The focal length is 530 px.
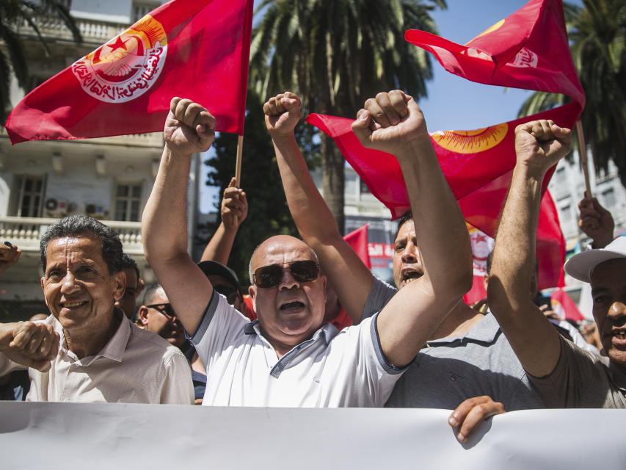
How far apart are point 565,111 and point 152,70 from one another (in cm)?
244

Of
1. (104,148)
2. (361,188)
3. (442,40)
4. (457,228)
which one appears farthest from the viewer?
(361,188)

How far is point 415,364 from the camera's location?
2029 mm

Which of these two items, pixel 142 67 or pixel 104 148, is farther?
pixel 104 148

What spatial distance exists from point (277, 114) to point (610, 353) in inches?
66.2

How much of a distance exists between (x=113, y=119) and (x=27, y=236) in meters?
13.7

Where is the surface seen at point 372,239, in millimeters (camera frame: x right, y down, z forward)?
(2240, 180, 19883)

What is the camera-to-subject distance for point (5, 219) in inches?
580

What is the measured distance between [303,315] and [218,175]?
1628 cm

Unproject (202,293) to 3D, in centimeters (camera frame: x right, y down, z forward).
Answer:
(-44, 23, 210)

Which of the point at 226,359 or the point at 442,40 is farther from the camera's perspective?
the point at 442,40

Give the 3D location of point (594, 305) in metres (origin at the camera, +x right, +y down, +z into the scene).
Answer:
(1.10, 0.27, 2.07)

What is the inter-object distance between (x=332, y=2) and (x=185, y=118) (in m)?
9.84

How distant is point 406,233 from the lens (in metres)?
2.65

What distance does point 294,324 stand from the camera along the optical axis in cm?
214

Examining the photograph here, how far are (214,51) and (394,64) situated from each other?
9.27m

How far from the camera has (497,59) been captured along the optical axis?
2.59m

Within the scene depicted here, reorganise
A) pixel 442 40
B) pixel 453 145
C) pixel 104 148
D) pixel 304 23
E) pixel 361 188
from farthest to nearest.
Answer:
pixel 361 188 > pixel 104 148 > pixel 304 23 > pixel 453 145 > pixel 442 40

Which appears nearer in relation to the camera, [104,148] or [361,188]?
[104,148]

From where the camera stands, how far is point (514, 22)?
2914 millimetres

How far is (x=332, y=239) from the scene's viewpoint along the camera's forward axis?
255 centimetres

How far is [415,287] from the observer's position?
1756 mm

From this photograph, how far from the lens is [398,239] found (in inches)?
107
